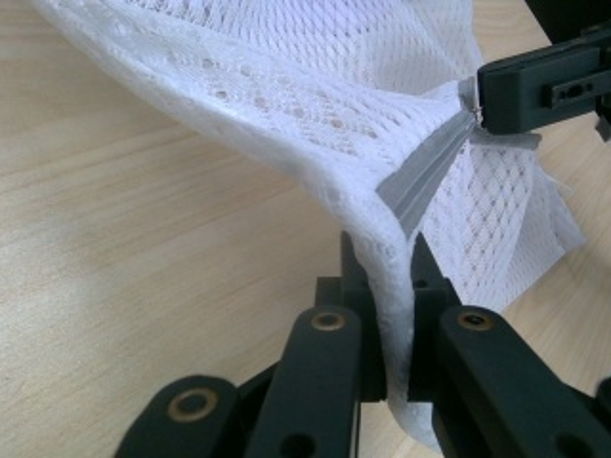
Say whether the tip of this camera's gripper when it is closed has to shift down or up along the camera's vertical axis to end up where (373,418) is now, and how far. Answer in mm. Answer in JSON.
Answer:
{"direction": "down", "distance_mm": 67}

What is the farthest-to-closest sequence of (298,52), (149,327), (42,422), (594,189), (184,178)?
(594,189)
(298,52)
(184,178)
(149,327)
(42,422)

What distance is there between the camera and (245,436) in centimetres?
6.1

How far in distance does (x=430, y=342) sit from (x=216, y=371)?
0.08m

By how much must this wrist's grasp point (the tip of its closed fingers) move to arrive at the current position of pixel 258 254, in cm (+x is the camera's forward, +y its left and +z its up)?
(4.6, 3.6, -0.2)

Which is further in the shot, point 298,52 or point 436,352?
point 298,52

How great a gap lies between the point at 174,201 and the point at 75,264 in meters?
0.04

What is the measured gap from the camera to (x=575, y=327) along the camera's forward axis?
27.5cm

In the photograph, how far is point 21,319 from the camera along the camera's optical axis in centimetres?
11.3

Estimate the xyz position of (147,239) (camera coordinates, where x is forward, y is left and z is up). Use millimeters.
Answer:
(138, 50, -3)

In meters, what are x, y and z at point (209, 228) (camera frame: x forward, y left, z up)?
(0.151, 0.034, 0.000)

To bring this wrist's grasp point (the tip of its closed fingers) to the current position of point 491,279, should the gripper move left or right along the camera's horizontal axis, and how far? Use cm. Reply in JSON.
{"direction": "right", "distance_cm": 7.8}

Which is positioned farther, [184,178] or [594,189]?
[594,189]

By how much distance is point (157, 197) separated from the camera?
145 millimetres

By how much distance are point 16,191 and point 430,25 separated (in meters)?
0.23

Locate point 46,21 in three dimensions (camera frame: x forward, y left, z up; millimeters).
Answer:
(146, 87, 70)

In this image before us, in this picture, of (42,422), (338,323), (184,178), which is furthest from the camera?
(184,178)

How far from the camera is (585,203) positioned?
0.36 metres

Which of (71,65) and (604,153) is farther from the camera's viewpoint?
(604,153)

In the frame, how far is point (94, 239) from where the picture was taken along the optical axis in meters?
0.13

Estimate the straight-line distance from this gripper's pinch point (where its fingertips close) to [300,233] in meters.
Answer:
0.06

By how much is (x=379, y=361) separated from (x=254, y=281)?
0.08 metres

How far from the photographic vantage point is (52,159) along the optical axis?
0.431 ft

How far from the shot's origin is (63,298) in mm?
120

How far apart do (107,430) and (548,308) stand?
26.2 cm

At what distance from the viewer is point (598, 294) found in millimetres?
313

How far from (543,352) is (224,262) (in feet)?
0.68
